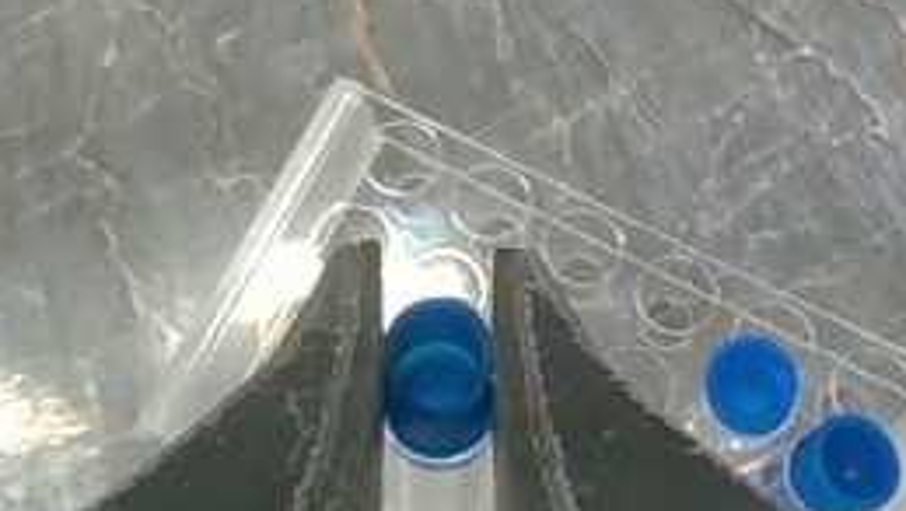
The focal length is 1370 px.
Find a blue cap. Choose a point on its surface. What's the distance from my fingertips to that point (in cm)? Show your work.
Where the fingertips would meet: pixel (444, 289), depth ≈ 14.9 cm
Blue cap: pixel (753, 383), depth ≈ 18.9 cm
Ahead = object depth − fingertip depth = 18.9 − 14.9 = 4.0 cm
Right of the fingertips ≈ 4.2 cm
Down from the fingertips ≈ 1.9 cm
Total distance = √(ahead² + right² + down²) = √(4.0² + 4.2² + 1.9²) = 6.1 cm
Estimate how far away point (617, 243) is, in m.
0.283
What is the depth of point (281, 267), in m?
0.283
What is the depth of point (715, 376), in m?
0.189
